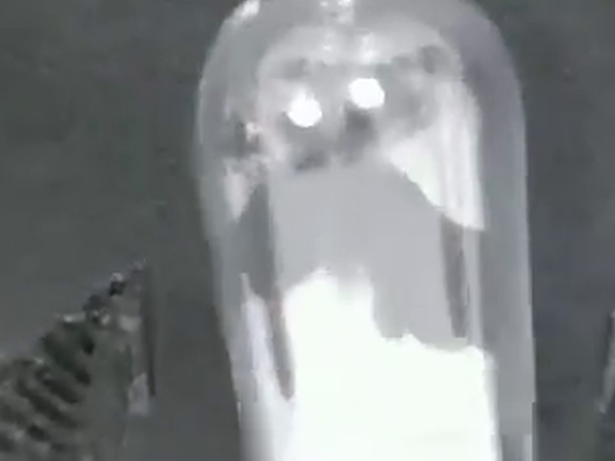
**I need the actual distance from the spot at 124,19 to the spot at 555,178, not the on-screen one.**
Approx. 2.8 inches.

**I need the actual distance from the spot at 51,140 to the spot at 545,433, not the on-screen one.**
Approx. 4.0 inches.

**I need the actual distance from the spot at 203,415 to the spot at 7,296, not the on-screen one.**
Approx. 1.7 inches.

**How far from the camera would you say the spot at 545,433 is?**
Approx. 6.7 inches.

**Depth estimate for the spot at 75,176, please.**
Approx. 5.9 inches.

